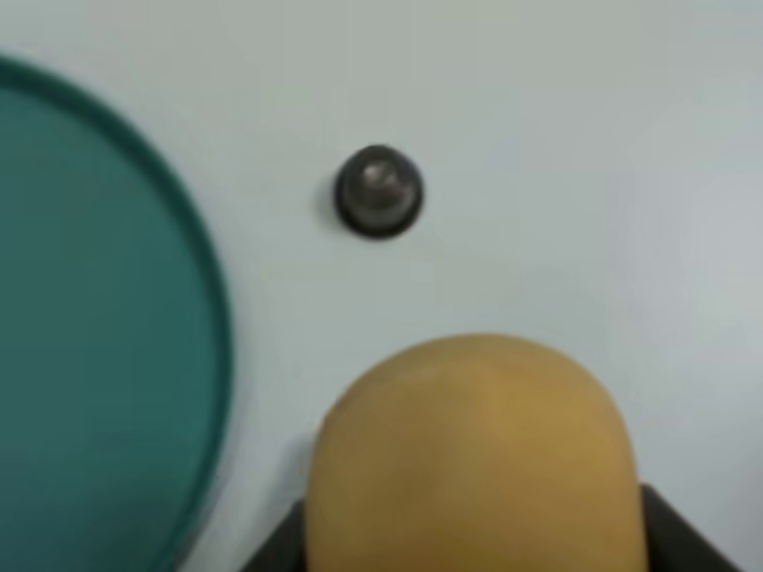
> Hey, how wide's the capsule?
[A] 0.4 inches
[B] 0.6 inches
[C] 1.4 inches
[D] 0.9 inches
[C] 1.4 inches
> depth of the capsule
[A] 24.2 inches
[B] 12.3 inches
[B] 12.3 inches
